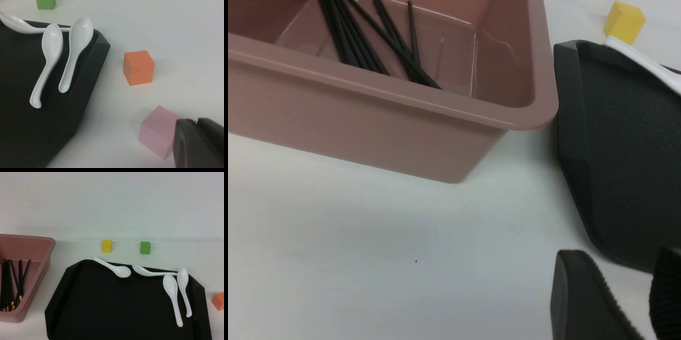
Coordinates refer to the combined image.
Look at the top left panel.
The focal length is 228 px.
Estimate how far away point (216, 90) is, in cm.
31.8
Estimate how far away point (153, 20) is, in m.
0.471
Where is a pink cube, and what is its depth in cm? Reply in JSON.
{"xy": [155, 132], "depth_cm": 23.0}
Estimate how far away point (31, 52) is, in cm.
39.5
